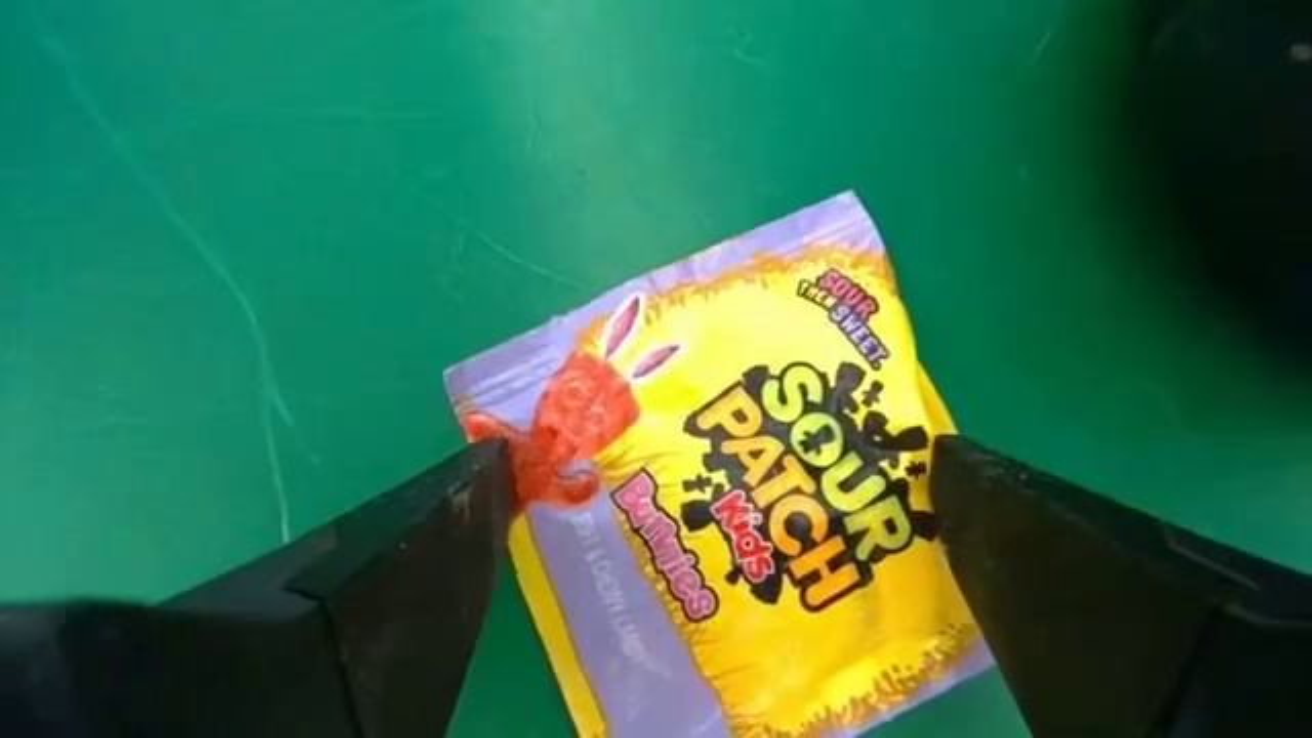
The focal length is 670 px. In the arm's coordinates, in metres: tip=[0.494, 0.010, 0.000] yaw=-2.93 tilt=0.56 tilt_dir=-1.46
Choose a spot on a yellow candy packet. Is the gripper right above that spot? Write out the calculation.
Yellow candy packet: at (718, 411)
Spot straight below the gripper: (717, 478)
Offset right in the image ≈ -0.001 m
Offset up in the image ≈ 0.011 m
Image right, in the arm's axes = (cos(yaw), sin(yaw)) = (cos(-2.93), sin(-2.93)) = (-0.978, -0.210)
Image up, in the arm's axes = (-sin(yaw), cos(yaw)) = (0.210, -0.978)
Move = offset right × image right + offset up × image up = -0.001 × (-0.978, -0.210) + 0.011 × (0.210, -0.978) = (0.003, -0.011) m
New position = tip + move = (0.494, 0.010) + (0.003, -0.011) = (0.497, -0.001) m
Distance to move = √(0.003² + (-0.011)²) = 0.011 m
Lined up (within 0.02 m)? 0.011 < 0.02, so yes
